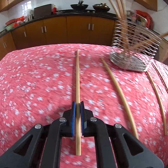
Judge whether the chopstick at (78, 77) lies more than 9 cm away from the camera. Yes
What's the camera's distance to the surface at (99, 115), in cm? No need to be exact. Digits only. 12
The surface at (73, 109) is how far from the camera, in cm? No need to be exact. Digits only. 9
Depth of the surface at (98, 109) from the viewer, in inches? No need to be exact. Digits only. 5
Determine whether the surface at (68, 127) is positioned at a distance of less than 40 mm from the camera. No
